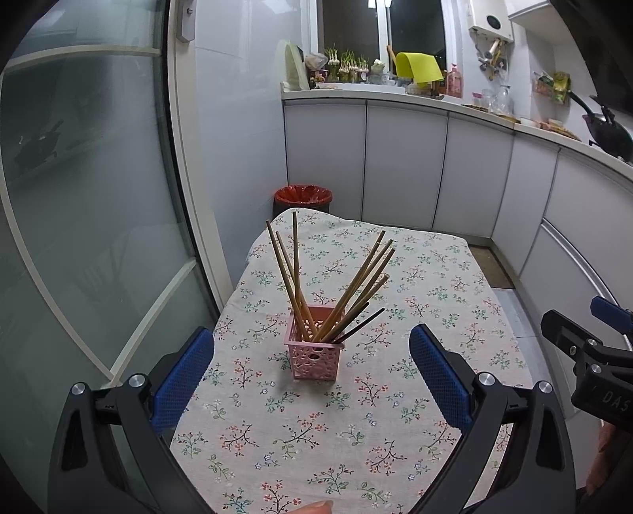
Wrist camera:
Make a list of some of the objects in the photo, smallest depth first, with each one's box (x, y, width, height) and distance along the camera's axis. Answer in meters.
- wooden chopstick: [321, 274, 68, 67]; 0.289 m
- pink plastic basket: [284, 305, 61, 76]; 0.316 m
- wooden chopstick: [266, 220, 43, 121]; 0.340 m
- glass jar: [481, 89, 14, 22]; 0.992 m
- brown floor mat: [469, 245, 45, 44]; 1.025 m
- glass jar: [472, 92, 10, 16]; 1.083 m
- red-lined trash bin: [273, 185, 60, 33]; 1.108 m
- pink soap bottle: [446, 64, 17, 34]; 1.115 m

